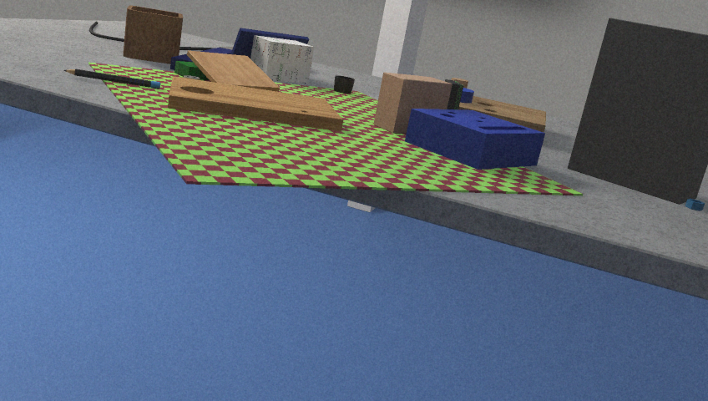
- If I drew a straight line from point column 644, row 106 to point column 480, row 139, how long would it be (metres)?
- 0.203m
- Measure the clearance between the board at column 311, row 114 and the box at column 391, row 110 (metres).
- 0.055m
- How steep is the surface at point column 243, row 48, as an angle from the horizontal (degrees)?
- 65 degrees
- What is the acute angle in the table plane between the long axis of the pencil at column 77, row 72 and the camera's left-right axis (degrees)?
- 7 degrees
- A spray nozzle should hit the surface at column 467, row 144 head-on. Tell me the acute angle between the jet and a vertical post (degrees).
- 90 degrees
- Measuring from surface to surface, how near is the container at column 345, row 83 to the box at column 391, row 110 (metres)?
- 0.205m
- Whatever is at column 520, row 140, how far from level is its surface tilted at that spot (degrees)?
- 90 degrees
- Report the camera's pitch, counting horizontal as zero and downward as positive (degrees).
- 17 degrees
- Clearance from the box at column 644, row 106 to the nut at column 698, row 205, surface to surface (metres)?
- 0.006m
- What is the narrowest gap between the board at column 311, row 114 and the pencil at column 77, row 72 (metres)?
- 0.013m
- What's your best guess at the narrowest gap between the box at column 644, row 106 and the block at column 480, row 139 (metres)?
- 0.053m
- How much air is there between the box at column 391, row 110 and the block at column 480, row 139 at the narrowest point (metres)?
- 0.024m
